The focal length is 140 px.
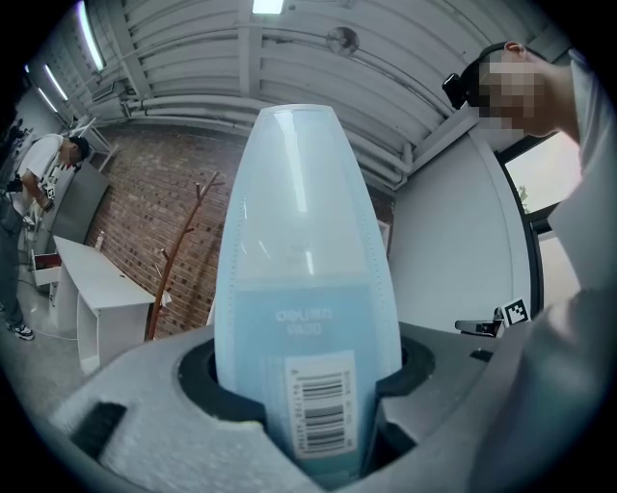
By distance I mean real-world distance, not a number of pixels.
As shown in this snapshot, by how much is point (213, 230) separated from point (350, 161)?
4.241 feet

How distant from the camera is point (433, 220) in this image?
1.042m

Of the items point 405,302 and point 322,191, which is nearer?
point 322,191

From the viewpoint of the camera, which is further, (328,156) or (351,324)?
(328,156)

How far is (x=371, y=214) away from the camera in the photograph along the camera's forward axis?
8.5 centimetres

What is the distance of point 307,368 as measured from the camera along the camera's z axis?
5.3 cm

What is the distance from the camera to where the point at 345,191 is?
0.089m

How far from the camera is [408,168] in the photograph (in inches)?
44.63

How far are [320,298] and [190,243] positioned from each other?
1381mm

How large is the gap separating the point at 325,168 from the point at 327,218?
0.041m

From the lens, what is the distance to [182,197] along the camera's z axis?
107.4 centimetres

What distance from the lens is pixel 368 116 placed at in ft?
3.763

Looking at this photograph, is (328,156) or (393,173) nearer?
(328,156)

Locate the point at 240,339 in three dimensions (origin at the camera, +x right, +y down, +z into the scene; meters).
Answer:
(-0.031, 0.043, 0.056)

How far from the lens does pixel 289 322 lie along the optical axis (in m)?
0.061

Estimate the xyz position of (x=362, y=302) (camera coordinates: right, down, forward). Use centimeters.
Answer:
(2.6, 2.8, 6.6)

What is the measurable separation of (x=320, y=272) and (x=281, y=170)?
73 mm
